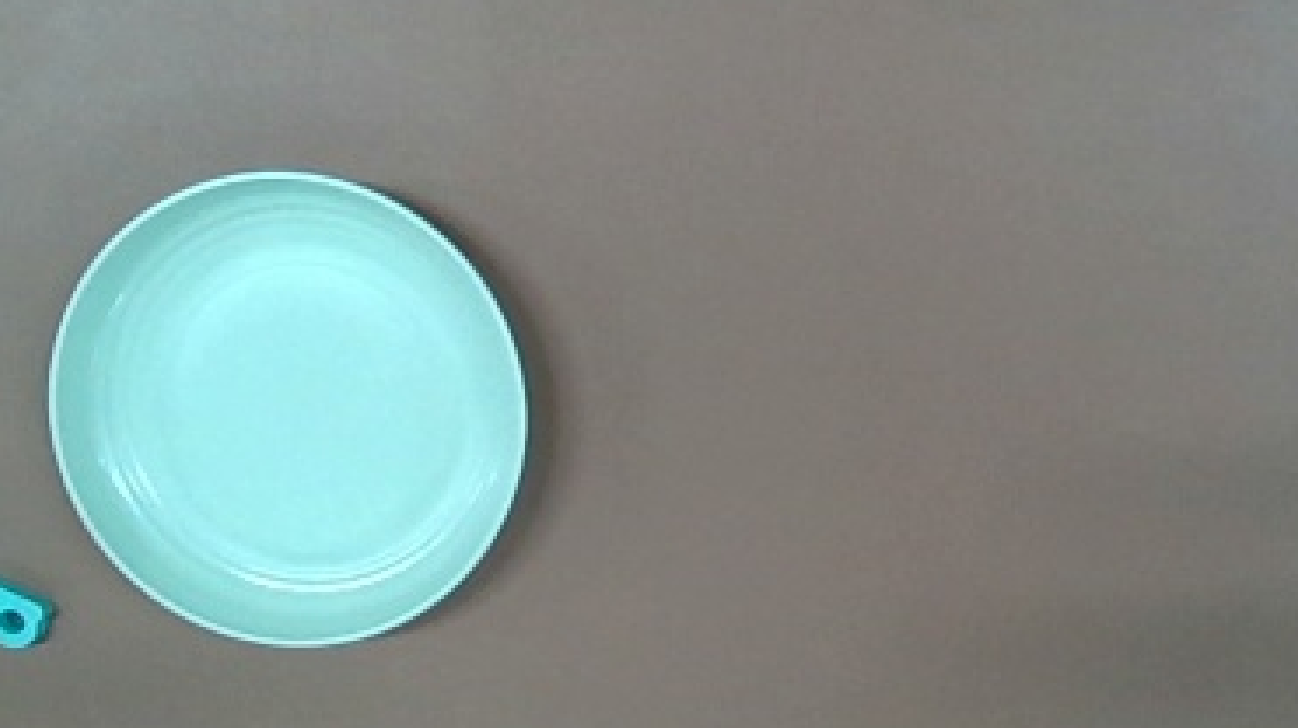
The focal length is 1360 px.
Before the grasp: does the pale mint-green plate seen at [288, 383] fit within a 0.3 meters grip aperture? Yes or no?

Yes.

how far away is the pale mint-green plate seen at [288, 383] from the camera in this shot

0.574 meters.

